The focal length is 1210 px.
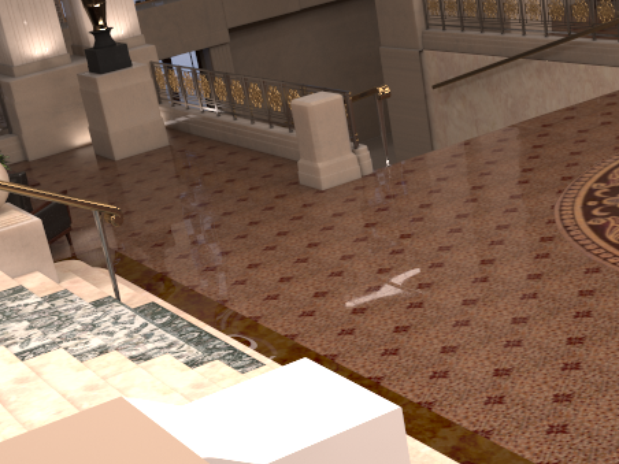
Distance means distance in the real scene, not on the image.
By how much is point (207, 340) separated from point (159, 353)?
943mm

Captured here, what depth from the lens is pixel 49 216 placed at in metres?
11.1

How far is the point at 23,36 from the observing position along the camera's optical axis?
1543 cm

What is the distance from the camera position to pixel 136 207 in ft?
40.4

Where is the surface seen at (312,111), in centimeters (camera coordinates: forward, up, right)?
(1151, 109, 3)

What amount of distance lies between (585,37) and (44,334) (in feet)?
37.3

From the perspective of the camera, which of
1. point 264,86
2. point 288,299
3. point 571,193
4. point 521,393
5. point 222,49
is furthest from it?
point 222,49

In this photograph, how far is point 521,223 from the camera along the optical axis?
968 cm

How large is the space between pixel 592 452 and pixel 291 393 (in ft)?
5.55

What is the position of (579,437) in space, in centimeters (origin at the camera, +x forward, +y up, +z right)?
(616, -106, 141)

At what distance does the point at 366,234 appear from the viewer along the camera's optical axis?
398 inches

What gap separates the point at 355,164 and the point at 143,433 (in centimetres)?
718

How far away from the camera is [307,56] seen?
25.4m

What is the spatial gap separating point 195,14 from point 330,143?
1234 cm

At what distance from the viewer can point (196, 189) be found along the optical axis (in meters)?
12.6

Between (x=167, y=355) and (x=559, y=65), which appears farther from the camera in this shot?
(x=559, y=65)

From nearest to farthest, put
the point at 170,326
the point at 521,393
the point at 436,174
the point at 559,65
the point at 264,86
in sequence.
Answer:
the point at 521,393 < the point at 170,326 < the point at 436,174 < the point at 264,86 < the point at 559,65

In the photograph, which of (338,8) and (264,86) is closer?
(264,86)

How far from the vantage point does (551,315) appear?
7.78m

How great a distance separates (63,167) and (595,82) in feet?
21.1

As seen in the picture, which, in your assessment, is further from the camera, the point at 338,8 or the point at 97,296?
the point at 338,8

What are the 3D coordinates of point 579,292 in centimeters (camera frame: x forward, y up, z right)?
(808, -40, 181)

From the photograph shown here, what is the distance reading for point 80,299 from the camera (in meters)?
8.36
